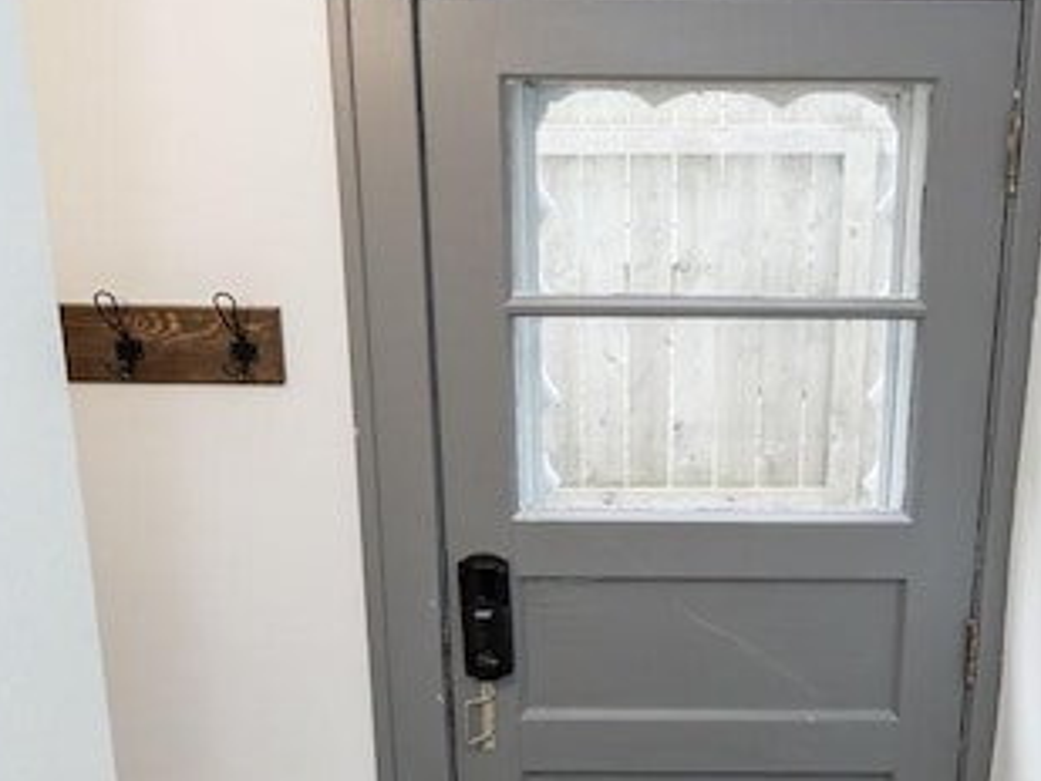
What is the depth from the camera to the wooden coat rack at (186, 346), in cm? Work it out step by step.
Edges: (61, 340), (284, 345)
Real size parallel to the image plane ≈ 30.2 cm
Size in the image = √((284 - 61)² + (345 - 340)²) = 223 px
Focal length ≈ 1410 px
Distance from the camera = focal length × real size / size in the image = 1410 × 30.2 / 223 = 191.0 cm
